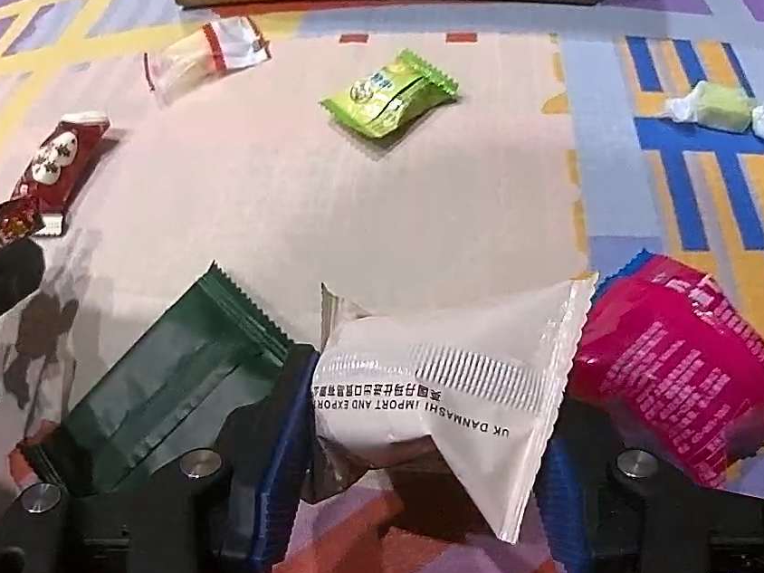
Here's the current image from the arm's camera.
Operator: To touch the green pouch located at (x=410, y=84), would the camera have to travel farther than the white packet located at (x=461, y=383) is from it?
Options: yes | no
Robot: yes
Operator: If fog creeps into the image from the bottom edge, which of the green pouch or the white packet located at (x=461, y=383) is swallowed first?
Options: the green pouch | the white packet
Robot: the white packet
